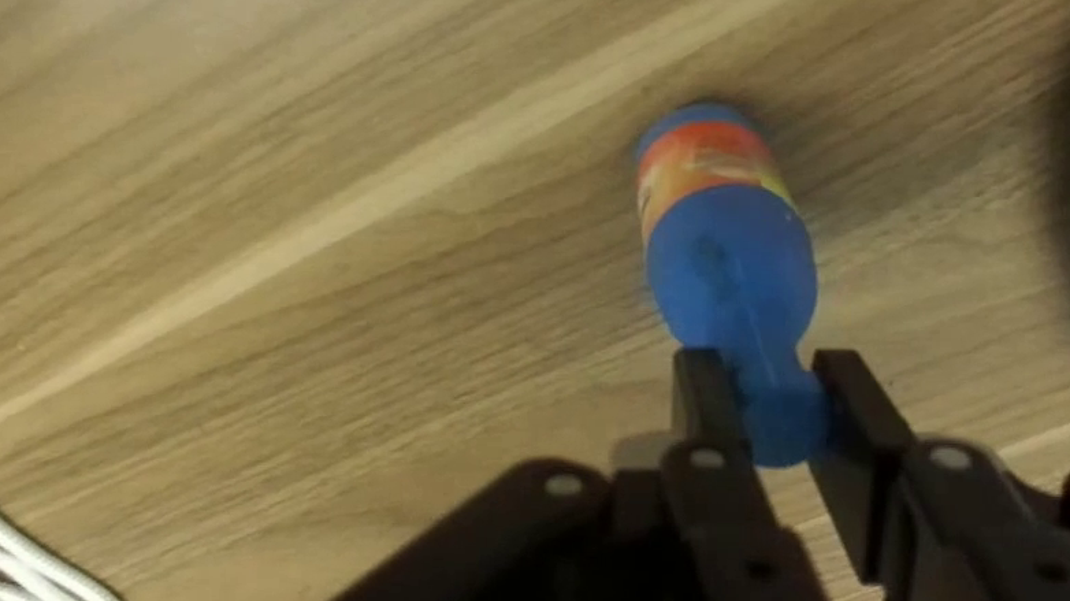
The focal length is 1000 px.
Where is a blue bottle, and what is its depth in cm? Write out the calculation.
Position in the image: (723, 227)
Edges: (666, 320), (811, 251)
Span in the image = √((811 − 666)² + (320 − 251)²) = 161 px
True span ≈ 3.1 cm
Distance = focal length × true span / span in the image = 1000 × 3.1 / 161 = 19.3 cm
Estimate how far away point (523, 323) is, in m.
0.287
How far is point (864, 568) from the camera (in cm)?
14.3
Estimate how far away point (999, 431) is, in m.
0.298
